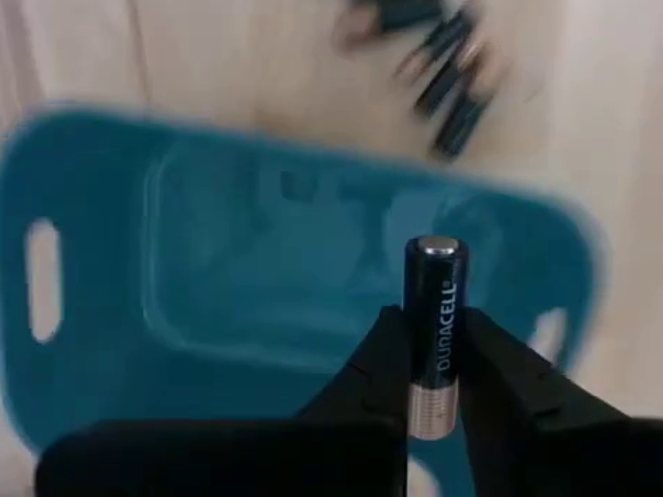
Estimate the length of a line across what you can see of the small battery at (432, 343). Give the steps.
Real span: about 4.7 cm
Opposite edges: (429, 440), (437, 236)
Span in pixels = sqrt((437 - 429)^2 + (440 - 236)^2) = 204 px
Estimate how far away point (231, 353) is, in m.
0.245
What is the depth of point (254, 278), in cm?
23.4
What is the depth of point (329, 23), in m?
0.198
